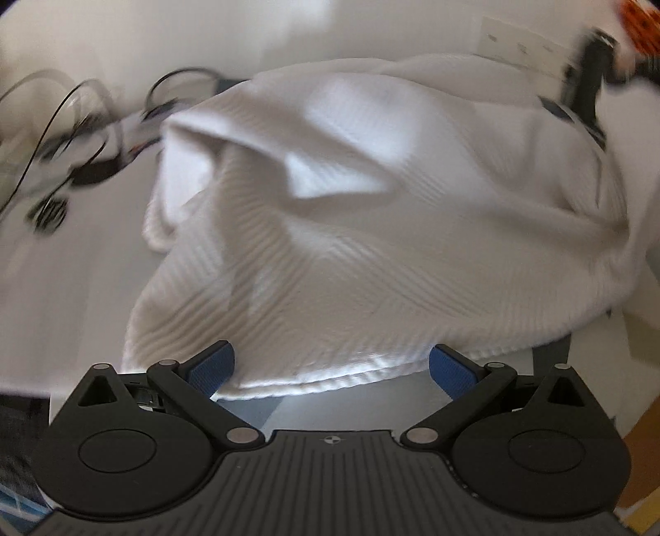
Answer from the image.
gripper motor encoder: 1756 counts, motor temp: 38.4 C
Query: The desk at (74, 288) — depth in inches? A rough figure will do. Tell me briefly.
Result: From the lens, the desk at (74, 288) is about 7 inches away.
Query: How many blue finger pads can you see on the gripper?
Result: There are two blue finger pads.
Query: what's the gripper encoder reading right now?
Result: The gripper motor encoder reads 1756 counts.
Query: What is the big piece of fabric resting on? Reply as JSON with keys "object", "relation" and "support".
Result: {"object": "white fabric", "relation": "on", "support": "table"}
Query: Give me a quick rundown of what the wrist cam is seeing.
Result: A rumpled, ribbed white cloth is spread over a pale table against a light wall. Black cables lie to the left, and a dark upright object stands at the back right with something orange near the top corner. The dark gripper with two blue-tipped fingers is at the bottom of the frame.
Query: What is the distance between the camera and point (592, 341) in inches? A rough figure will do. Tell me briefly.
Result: The camera is separated from point (592, 341) by 7 inches.
